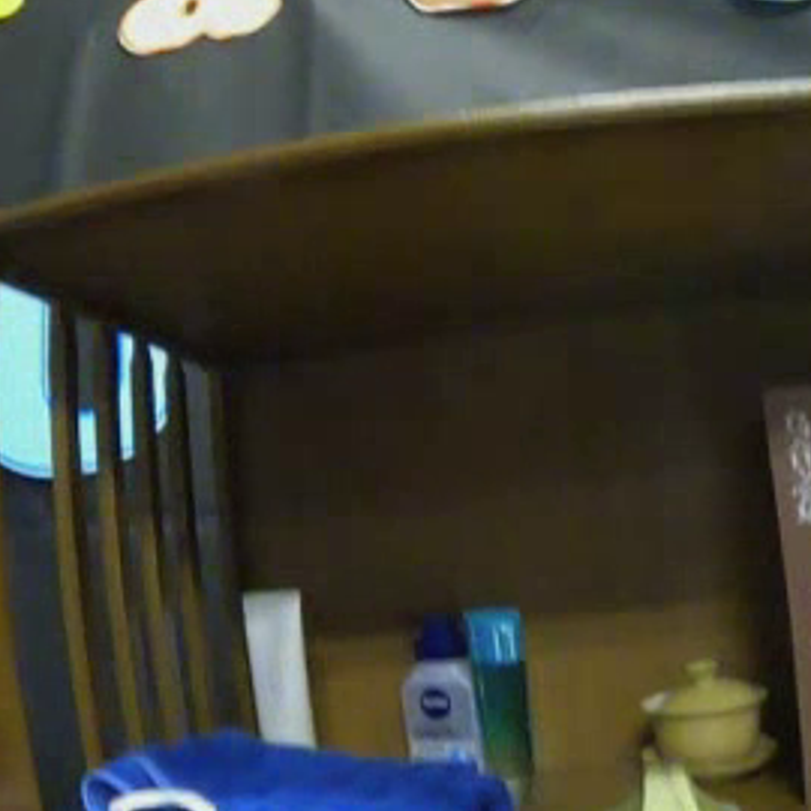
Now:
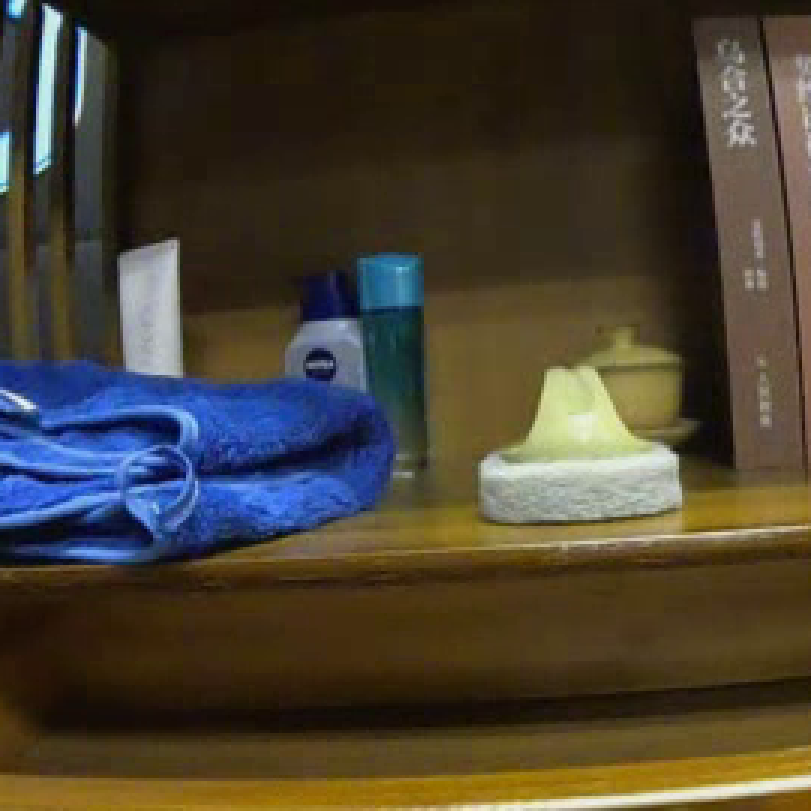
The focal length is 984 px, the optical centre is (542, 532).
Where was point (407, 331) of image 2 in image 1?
[512, 681]
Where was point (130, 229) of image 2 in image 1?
[247, 552]
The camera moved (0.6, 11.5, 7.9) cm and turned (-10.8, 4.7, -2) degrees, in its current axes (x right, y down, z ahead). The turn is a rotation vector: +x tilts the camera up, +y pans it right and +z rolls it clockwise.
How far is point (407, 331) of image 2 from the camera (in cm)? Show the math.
In image 1: (512, 681)
Lens distortion: too large to triangulate
Depth by eye ≈ 55.6 cm
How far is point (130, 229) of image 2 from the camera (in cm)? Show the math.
In image 1: (247, 552)
Lens distortion: too large to triangulate
Depth by eye ≈ 61.5 cm
